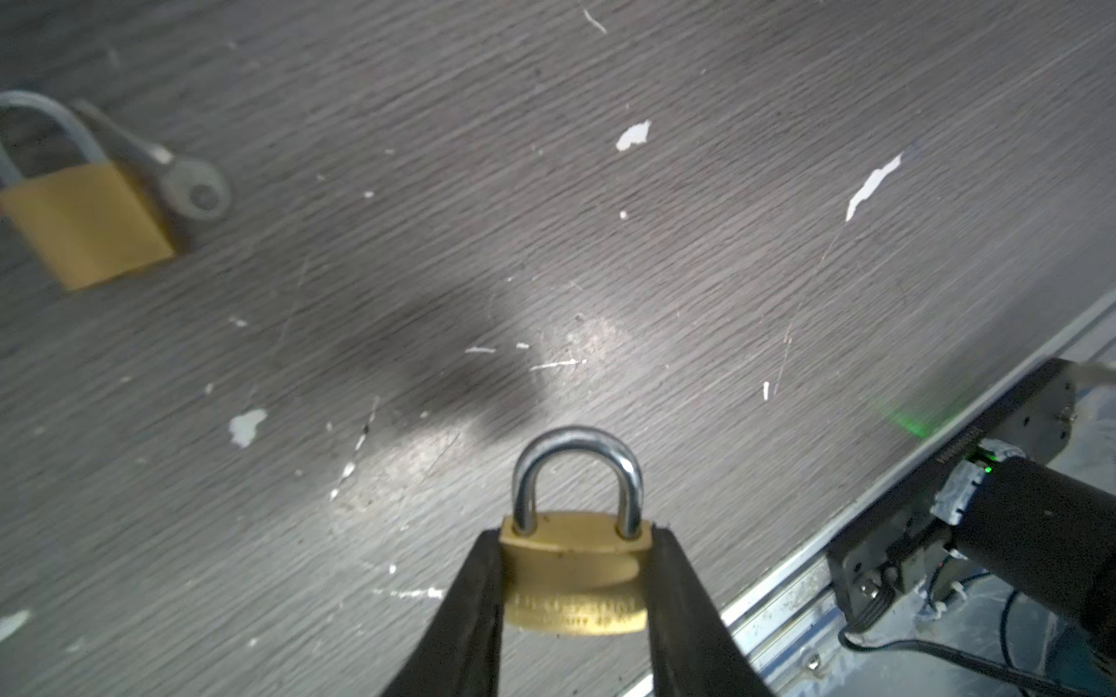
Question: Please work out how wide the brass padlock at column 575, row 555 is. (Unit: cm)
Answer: Approx. 3.4cm

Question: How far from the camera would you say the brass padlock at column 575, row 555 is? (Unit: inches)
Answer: Approx. 3.3in

